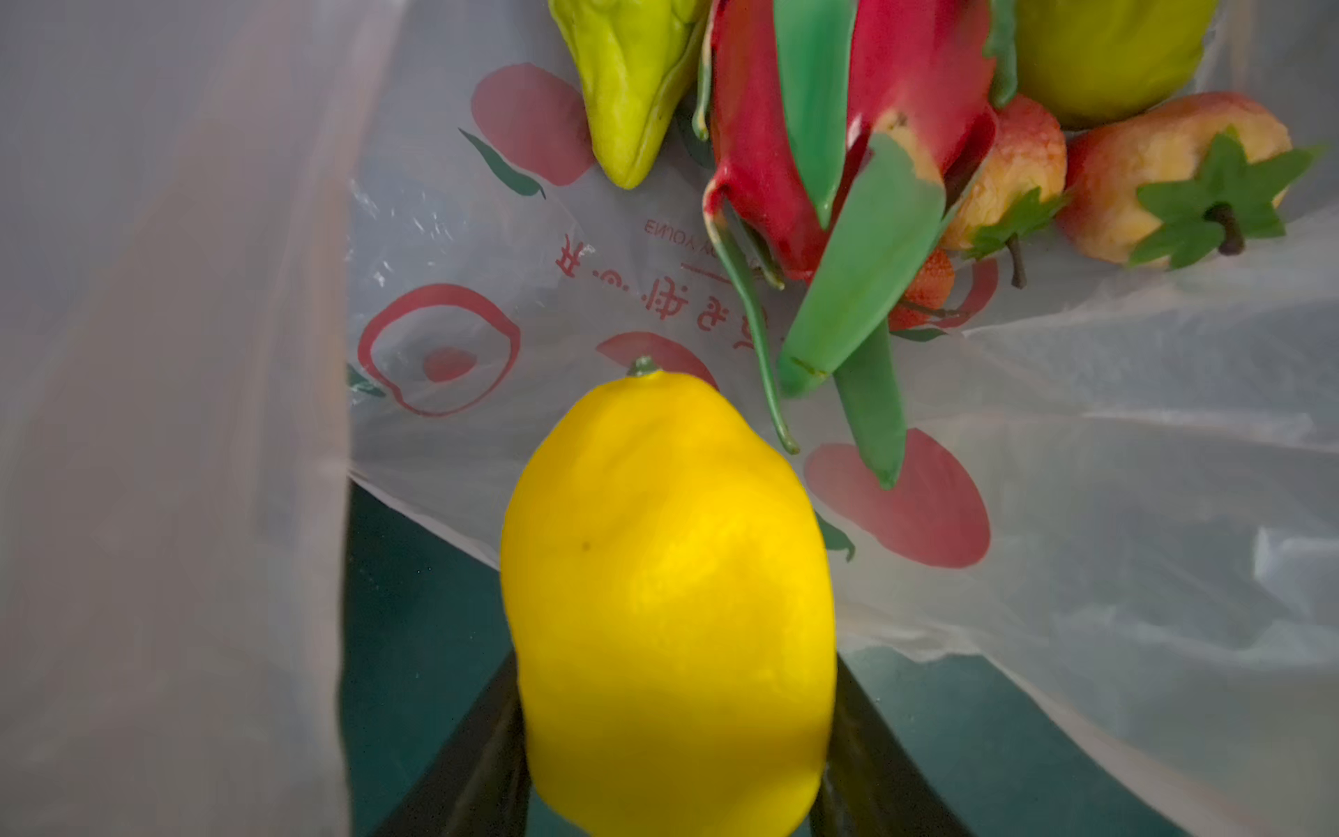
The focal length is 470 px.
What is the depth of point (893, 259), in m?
0.14
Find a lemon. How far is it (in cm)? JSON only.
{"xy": [667, 585], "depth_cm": 6.9}
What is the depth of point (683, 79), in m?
0.18
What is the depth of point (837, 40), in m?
0.13
